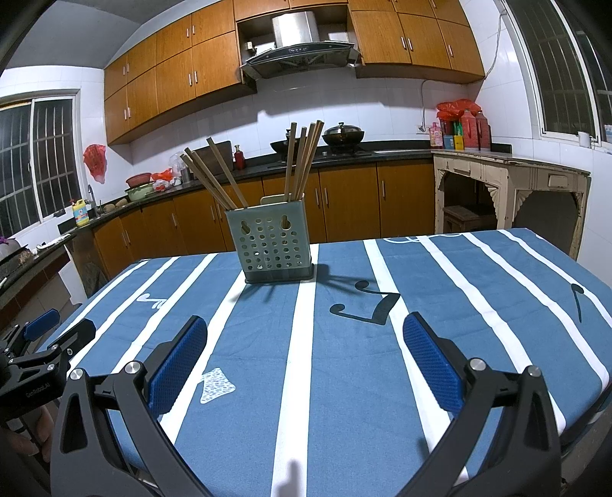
Is the gap between the camera and point [268, 174] smaller than 40 in? Write 1 for yes and 0 for no.
Answer: 0
Need depth of point [239, 377] from the camera. Give it in inches. Digits only.
Answer: 9.1
What's the camera's distance to point [222, 106]? Give it in inches. Digits only.
Answer: 71.1
Estimate the real-world distance between point [492, 304] and point [222, 106]. Give it in inches. Digits only.
Answer: 91.9
What's the range from the camera to point [413, 194]? Give it in inches. Digits only.
Answer: 56.8
Compute the depth of point [440, 247] in camera coordinates. Give it in inches. Digits only.
Answer: 18.0
From the camera, how far is point [492, 304]? Give it in inches. Digits only.
Answer: 10.2
